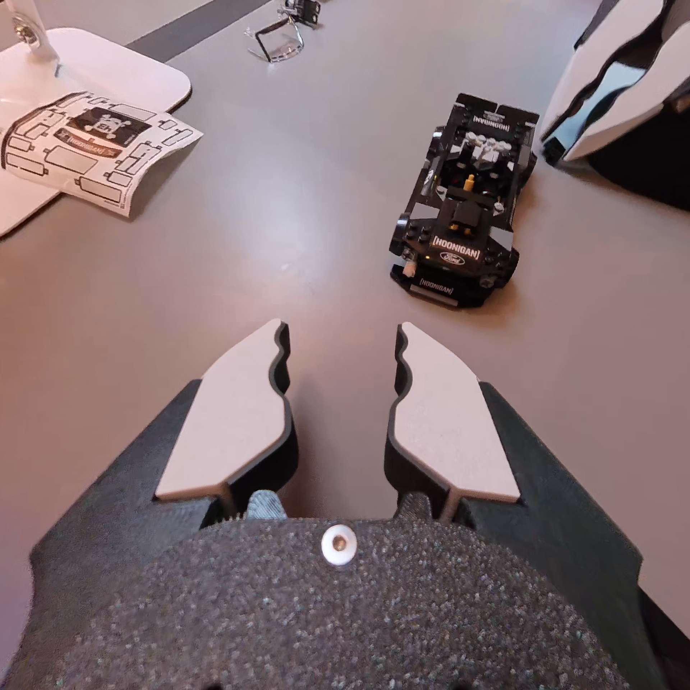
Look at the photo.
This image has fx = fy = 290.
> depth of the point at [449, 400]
Around 8.4 cm.
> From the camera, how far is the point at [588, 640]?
Around 4.0 cm.
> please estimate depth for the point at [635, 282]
Around 20.7 cm.
